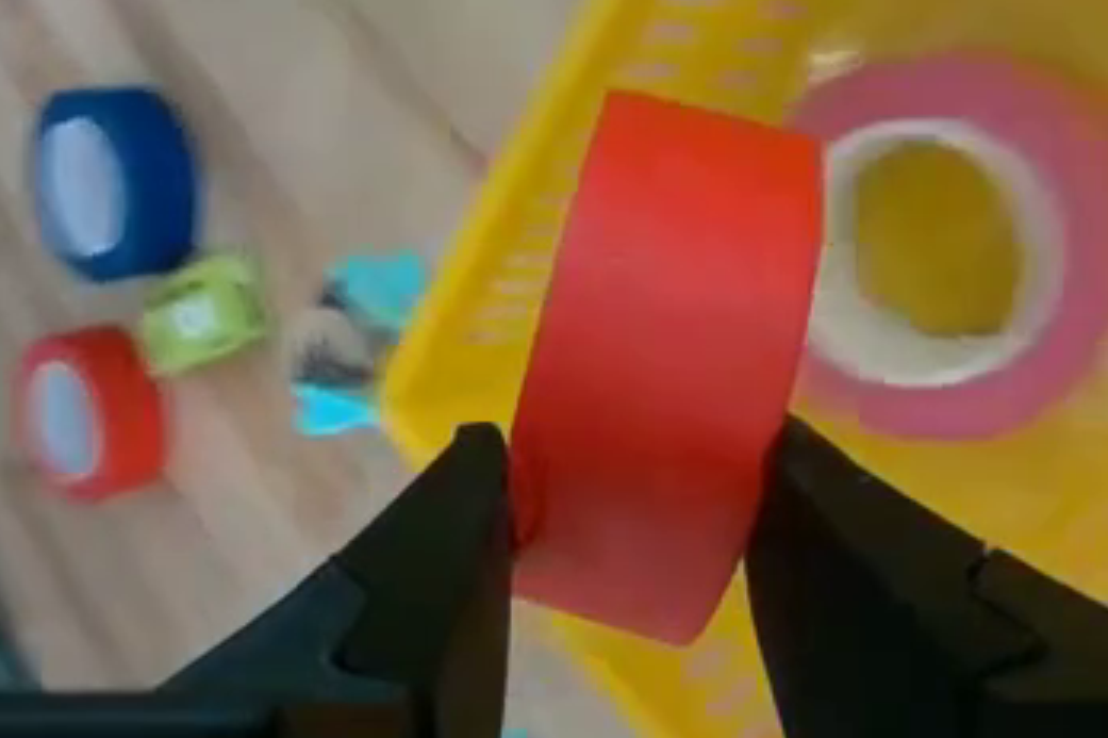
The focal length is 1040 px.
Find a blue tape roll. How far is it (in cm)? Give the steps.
Position in the image: (110, 151)
Opposite edges: (107, 91), (119, 279)
Size in the image = √((119 − 107)² + (279 − 91)²) = 188 px
Actual size ≈ 5.7 cm
Depth = focal length × actual size / size in the image = 1040 × 5.7 / 188 = 31.5 cm
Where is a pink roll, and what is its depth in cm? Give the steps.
Position in the image: (924, 384)
Opposite edges: (966, 52), (979, 435)
Size in the image = √((979 − 966)² + (435 − 52)²) = 383 px
Actual size ≈ 5.8 cm
Depth = focal length × actual size / size in the image = 1040 × 5.8 / 383 = 15.7 cm
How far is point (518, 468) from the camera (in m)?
0.10
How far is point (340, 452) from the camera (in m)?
0.30
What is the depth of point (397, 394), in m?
0.19
